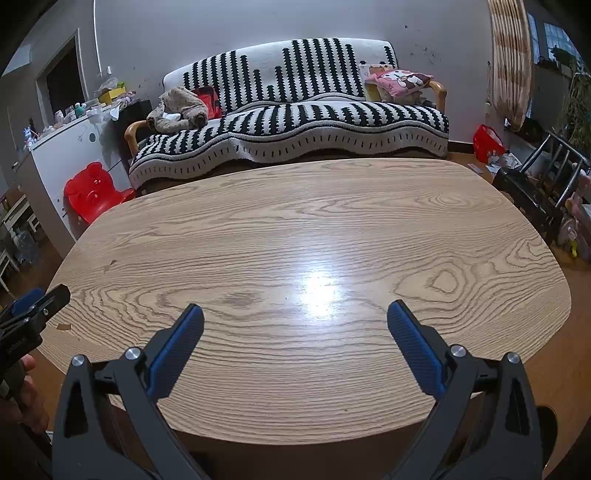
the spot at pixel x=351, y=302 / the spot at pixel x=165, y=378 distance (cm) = 21.5
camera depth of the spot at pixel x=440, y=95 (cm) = 78.6
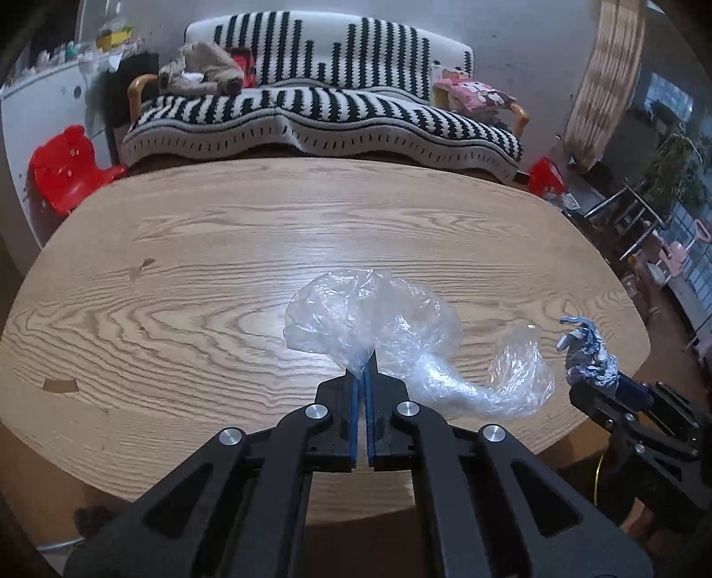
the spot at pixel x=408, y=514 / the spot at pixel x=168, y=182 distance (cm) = 56.4
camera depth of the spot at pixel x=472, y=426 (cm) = 19.0
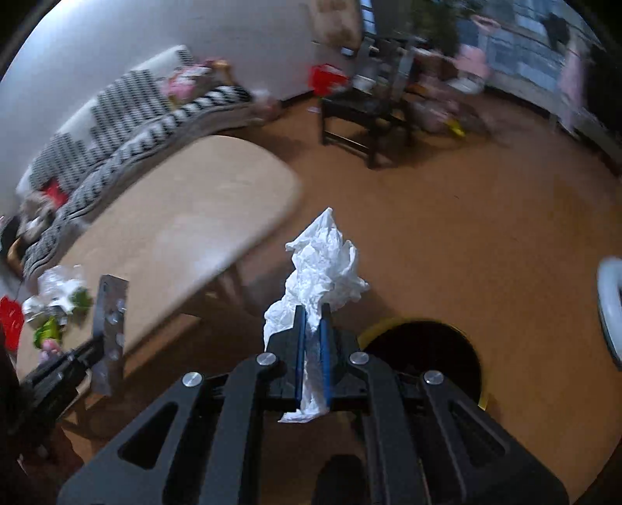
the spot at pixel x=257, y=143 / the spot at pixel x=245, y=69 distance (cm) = 72.4
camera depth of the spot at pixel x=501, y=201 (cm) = 78.3
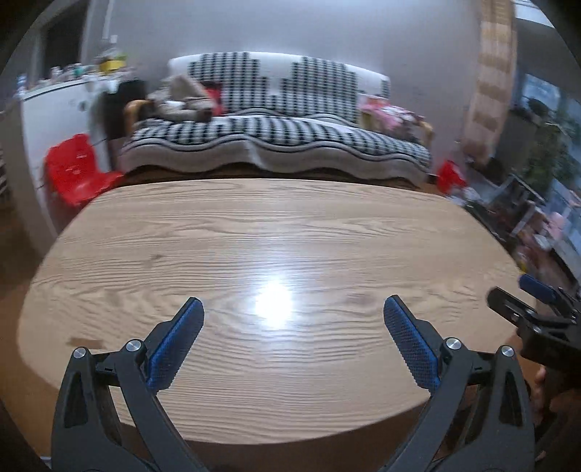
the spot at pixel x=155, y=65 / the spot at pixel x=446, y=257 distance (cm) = 193.5
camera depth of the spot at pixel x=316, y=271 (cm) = 32.8
